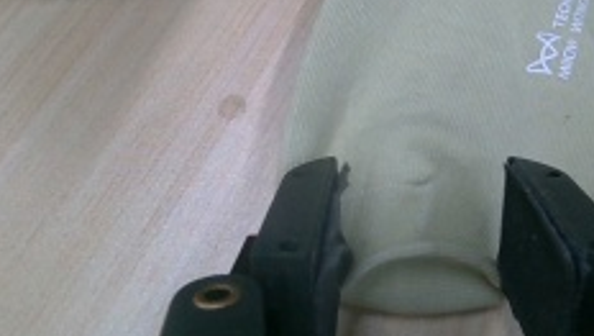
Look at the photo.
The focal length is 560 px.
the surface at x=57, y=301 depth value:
10.9 centimeters.
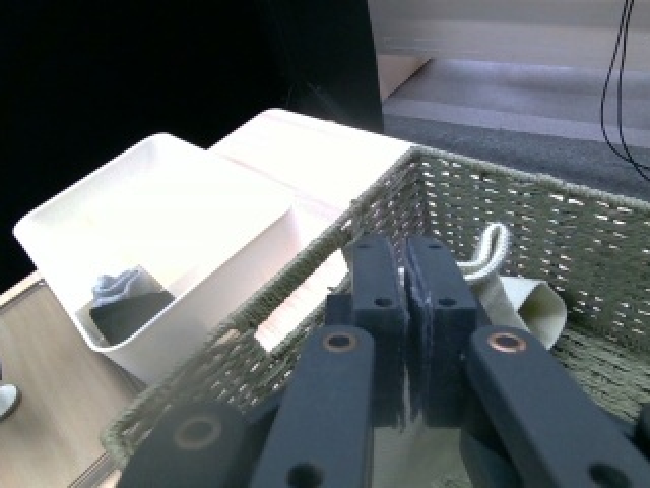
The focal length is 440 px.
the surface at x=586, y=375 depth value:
27.6 centimeters.
